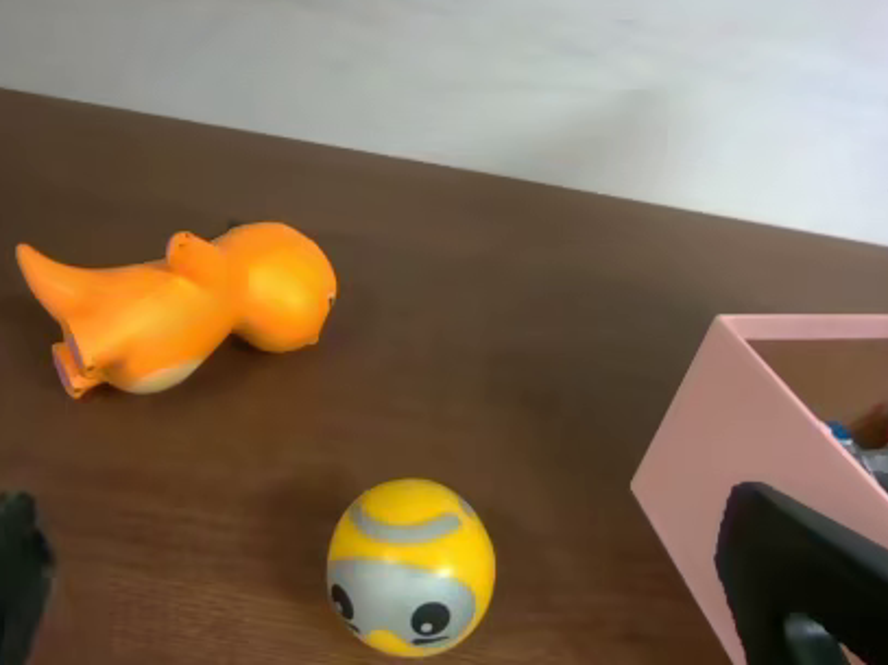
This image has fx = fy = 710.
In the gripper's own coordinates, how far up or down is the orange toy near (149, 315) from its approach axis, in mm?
down by 78 mm

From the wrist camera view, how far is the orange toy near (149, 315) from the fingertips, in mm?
236 mm

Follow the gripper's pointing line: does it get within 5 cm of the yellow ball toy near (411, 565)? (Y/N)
N

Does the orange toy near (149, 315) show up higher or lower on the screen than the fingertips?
higher

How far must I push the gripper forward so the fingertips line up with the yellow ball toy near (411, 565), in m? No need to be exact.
0.09 m

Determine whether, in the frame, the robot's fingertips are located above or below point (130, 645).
above

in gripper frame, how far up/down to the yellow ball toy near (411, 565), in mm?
down by 110 mm

